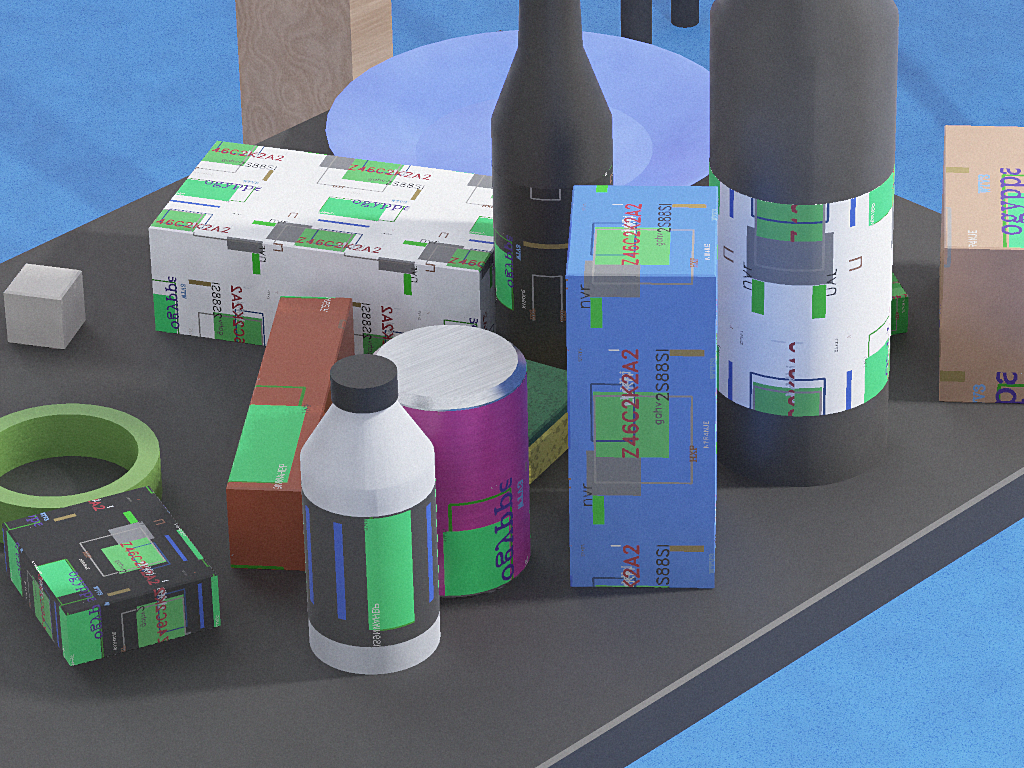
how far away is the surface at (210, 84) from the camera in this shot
It's 14.1 ft away.
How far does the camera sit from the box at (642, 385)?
6.6 ft, roughly.
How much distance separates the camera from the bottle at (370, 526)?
It's 6.5 ft away.
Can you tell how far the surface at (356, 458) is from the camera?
6.4 ft.
